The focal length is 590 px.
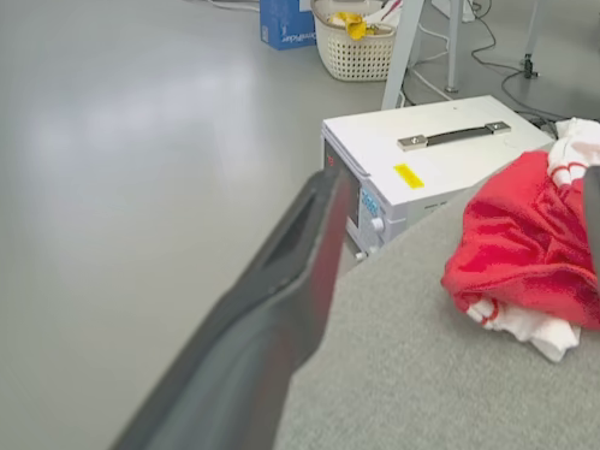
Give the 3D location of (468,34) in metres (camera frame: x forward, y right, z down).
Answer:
(1.647, 0.490, -0.569)

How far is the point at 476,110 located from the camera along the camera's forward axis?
0.891 metres

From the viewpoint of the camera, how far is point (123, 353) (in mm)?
798

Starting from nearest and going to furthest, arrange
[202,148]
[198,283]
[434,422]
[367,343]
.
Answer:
1. [434,422]
2. [367,343]
3. [198,283]
4. [202,148]

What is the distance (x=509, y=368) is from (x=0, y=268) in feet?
2.682

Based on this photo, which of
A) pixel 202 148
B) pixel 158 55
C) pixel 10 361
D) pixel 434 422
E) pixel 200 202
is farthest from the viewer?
pixel 158 55

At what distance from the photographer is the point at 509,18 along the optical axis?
1771 millimetres

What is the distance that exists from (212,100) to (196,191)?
13.56 inches

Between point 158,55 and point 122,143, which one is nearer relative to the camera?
point 122,143

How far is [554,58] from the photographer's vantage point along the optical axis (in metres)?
1.501

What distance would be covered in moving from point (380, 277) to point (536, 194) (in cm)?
10.2

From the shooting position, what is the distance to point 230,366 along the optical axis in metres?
0.078

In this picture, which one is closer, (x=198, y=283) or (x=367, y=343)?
(x=367, y=343)

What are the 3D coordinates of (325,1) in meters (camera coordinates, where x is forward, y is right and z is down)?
(1.425, 0.055, -0.553)

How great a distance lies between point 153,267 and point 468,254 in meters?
0.680

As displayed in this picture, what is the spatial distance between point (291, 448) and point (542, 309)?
12.6cm

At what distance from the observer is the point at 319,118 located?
124.7 centimetres

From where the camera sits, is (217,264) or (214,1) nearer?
(217,264)

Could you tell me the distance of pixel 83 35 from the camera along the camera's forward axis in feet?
5.344

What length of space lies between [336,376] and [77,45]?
149.8cm

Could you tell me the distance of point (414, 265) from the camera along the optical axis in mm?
350

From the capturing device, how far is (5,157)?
3.771 ft

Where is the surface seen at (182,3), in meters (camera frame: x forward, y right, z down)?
(1.851, -0.361, -0.683)
